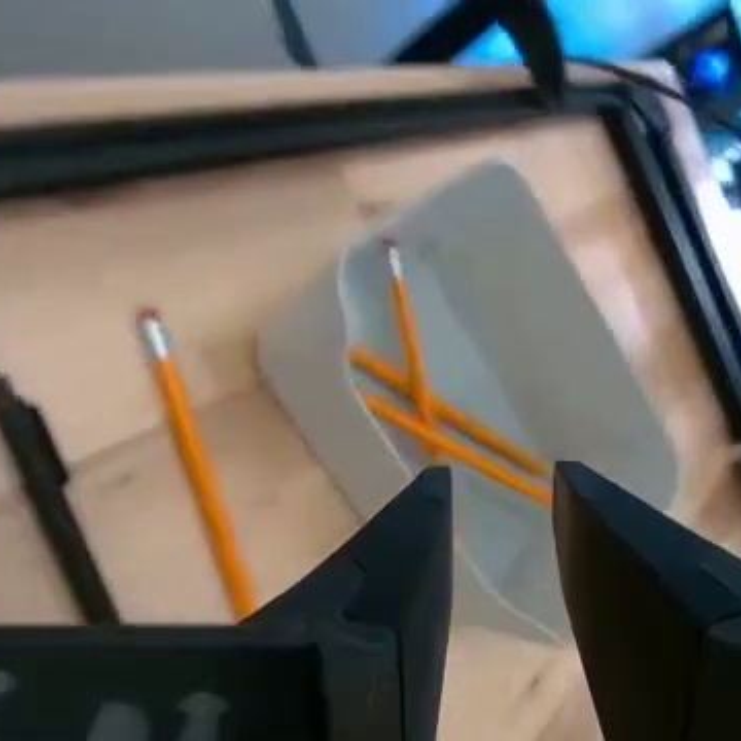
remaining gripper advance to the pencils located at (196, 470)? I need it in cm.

Estimated 13 cm.

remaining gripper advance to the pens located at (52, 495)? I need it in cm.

Estimated 10 cm.

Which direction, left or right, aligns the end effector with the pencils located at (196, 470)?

Hmm, left.

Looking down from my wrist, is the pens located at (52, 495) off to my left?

Yep.

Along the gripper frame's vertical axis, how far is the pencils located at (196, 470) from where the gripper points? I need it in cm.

Move the gripper 7 cm down.

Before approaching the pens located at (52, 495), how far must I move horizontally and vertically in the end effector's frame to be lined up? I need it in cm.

It's 14 cm left and 6 cm down.

